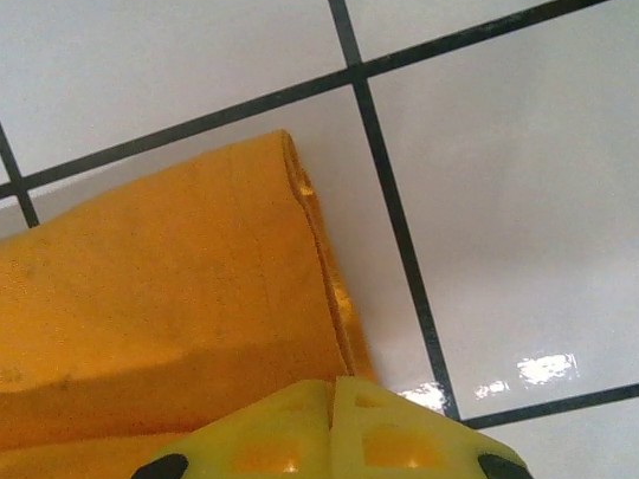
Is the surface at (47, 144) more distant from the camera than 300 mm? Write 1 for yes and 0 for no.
0
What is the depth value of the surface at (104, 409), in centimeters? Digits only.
13.9
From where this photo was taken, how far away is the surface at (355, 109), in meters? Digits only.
0.118
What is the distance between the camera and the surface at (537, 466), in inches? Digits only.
5.2
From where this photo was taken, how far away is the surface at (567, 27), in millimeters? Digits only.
109
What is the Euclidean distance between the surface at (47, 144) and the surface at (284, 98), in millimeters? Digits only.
68
